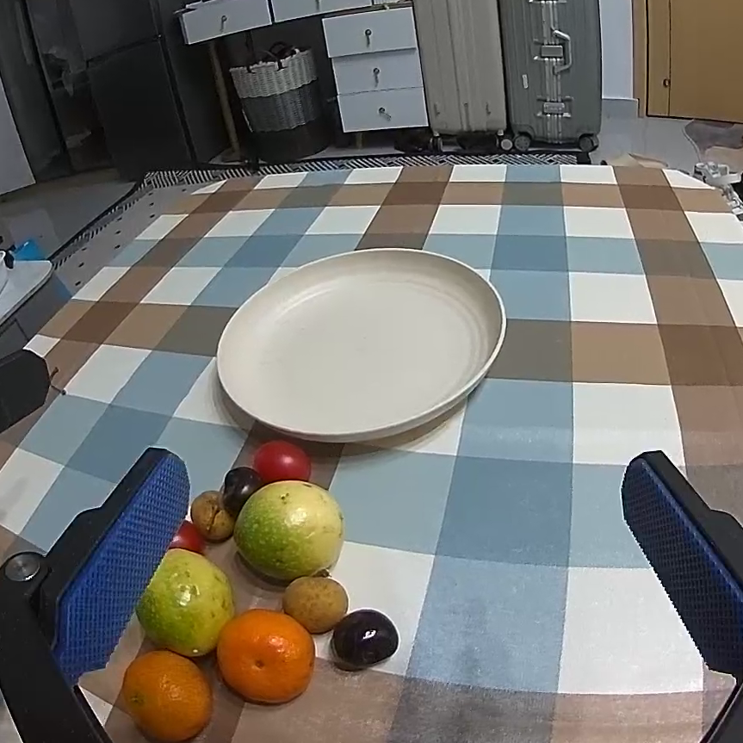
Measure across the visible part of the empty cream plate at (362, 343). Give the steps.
Actual size ~ 20.1 cm
Opposite edges: (218, 380), (505, 314)
Size in the image = sqrt((505 - 218)**2 + (380 - 314)**2) = 294 px
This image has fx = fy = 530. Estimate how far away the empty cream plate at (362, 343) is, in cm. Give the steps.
Depth = focal length * actual size / size in the image = 530 * 20.1 / 294 = 36.2 cm
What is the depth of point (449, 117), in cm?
204.8
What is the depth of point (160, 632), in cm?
17.6
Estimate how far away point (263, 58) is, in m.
2.172
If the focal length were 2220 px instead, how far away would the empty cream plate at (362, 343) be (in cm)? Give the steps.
Depth = focal length * actual size / size in the image = 2220 * 20.1 / 294 = 151.8 cm
